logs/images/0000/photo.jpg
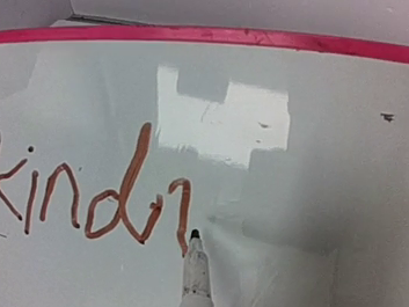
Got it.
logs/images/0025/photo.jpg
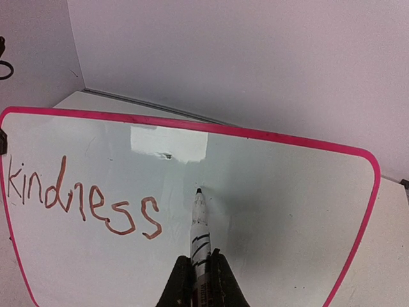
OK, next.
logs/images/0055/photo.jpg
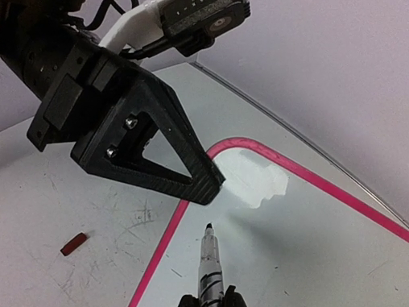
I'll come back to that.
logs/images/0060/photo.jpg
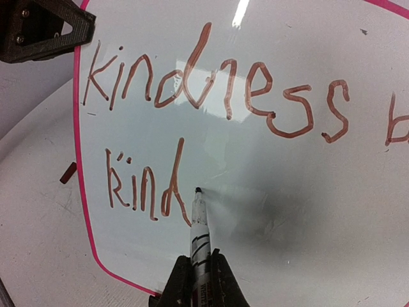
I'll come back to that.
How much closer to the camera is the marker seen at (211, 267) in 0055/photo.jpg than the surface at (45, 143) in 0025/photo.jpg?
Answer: 50 mm
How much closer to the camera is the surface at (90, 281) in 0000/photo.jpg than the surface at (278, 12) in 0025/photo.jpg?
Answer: 191 mm
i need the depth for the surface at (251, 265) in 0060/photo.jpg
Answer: 148 mm
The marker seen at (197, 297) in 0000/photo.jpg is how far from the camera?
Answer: 110 mm
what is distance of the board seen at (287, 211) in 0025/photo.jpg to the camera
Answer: 141 mm
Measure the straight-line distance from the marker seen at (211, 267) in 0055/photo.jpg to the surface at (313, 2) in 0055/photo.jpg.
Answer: 551 mm
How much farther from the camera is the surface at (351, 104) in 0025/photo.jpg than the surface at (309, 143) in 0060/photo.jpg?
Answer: 299 mm
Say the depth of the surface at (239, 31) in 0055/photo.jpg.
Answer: 652 mm
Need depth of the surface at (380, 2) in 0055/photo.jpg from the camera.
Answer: 372 mm
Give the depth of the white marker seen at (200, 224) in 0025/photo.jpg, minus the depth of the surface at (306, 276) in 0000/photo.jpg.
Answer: -34 mm
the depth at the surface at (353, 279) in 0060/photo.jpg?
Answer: 126 mm
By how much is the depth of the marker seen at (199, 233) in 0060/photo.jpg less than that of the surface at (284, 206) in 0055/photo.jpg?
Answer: 49 mm
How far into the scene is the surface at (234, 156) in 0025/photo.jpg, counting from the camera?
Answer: 140 mm
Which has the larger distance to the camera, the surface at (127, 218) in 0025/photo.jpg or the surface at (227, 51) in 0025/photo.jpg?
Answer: The surface at (227, 51) in 0025/photo.jpg
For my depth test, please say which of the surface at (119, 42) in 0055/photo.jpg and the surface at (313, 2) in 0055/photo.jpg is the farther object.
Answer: The surface at (313, 2) in 0055/photo.jpg
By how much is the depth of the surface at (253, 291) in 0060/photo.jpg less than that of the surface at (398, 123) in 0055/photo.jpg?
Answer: 282 mm
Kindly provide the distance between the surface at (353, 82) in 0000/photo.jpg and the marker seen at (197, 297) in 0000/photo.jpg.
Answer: 86 mm
